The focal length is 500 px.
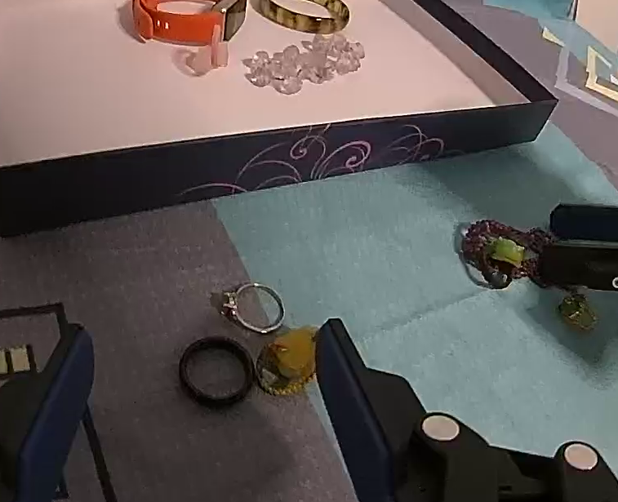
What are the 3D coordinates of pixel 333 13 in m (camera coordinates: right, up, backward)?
(0.022, 0.163, -0.322)

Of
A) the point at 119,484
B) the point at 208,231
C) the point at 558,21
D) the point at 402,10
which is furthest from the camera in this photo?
the point at 558,21

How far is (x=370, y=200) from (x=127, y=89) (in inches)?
4.77

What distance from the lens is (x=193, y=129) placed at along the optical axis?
8.14 inches

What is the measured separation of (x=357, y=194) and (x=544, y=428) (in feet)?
0.403

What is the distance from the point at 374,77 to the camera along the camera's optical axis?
0.277 metres

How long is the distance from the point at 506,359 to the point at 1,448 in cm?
16.8

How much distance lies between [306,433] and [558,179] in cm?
21.7

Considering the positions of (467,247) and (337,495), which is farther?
(467,247)

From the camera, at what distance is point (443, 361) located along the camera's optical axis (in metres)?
0.171

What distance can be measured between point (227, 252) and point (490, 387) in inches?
4.22

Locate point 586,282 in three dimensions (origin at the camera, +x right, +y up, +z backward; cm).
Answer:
(12.1, -1.5, -19.3)

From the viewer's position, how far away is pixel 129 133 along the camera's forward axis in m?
0.194

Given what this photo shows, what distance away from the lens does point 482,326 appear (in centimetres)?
18.6

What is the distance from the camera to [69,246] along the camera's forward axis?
15.6 centimetres

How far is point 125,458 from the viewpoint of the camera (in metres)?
0.121

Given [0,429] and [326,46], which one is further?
[326,46]

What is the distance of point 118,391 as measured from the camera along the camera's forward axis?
0.433 ft

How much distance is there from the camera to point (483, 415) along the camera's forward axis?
16.1 cm

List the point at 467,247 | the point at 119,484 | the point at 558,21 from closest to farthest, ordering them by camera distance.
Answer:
the point at 119,484 → the point at 467,247 → the point at 558,21

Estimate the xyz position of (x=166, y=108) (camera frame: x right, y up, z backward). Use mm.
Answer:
(-63, 63, -210)

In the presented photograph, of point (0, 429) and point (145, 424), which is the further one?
point (145, 424)

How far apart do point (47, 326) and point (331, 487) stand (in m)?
0.097
